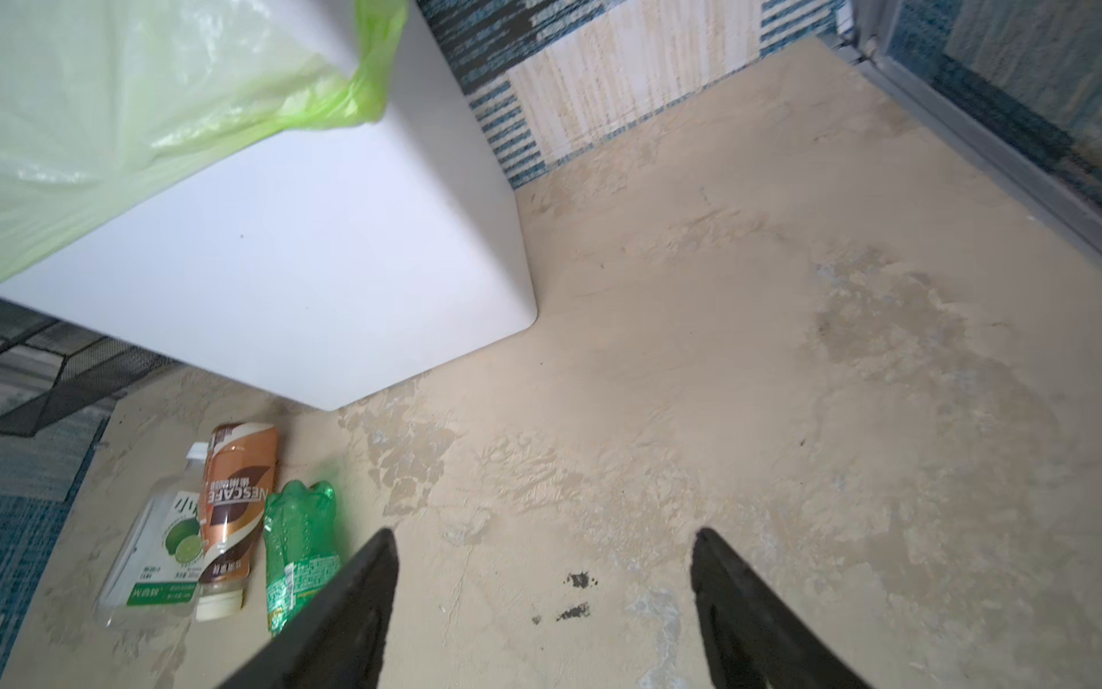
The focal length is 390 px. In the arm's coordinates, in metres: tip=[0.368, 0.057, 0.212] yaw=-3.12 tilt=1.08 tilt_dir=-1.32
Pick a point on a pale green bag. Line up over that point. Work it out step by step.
Pale green bag: at (143, 87)
Where the gripper would land: (662, 587)
Error right in the image ≈ -0.145 m
Error up in the image ≈ 0.163 m
Image right, in the arm's axes = (cos(yaw), sin(yaw)) = (cos(-3.12), sin(-3.12)) = (-1.000, -0.022)
Image up, in the arm's axes = (-sin(yaw), cos(yaw)) = (0.022, -1.000)
Move = error right · image right + error up · image up = -0.145 · (-1.000, -0.022) + 0.163 · (0.022, -1.000) = (0.149, -0.160) m
Goal = tip + move = (0.368, 0.057) + (0.149, -0.160) = (0.517, -0.103) m
Distance to move = √(0.149² + (-0.160)²) = 0.219 m
Lined up before the move (within 0.02 m)? 0.219 ≥ 0.02, so no
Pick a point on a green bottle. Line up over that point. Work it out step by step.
Green bottle: at (300, 513)
Where the gripper would land: (662, 587)
Error right in the image ≈ -0.285 m
Error up in the image ≈ 0.054 m
Image right, in the arm's axes = (cos(yaw), sin(yaw)) = (cos(-3.12), sin(-3.12)) = (-1.000, -0.022)
Image up, in the arm's axes = (-sin(yaw), cos(yaw)) = (0.022, -1.000)
Move = error right · image right + error up · image up = -0.285 · (-1.000, -0.022) + 0.054 · (0.022, -1.000) = (0.286, -0.048) m
Goal = tip + move = (0.368, 0.057) + (0.286, -0.048) = (0.654, 0.009) m
Distance to move = √(0.286² + (-0.048)²) = 0.290 m
Lined up before the move (within 0.02 m)? 0.290 ≥ 0.02, so no
